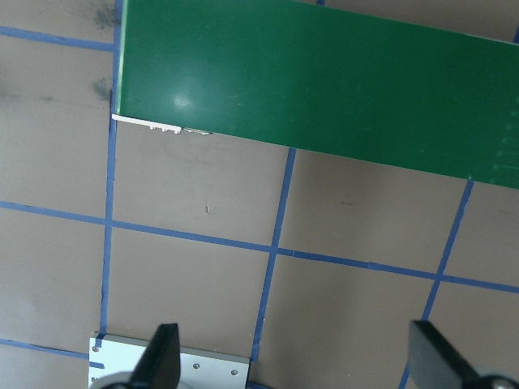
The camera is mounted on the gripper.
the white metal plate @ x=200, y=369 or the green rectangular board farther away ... the white metal plate
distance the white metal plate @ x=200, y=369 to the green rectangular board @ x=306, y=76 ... 18 inches
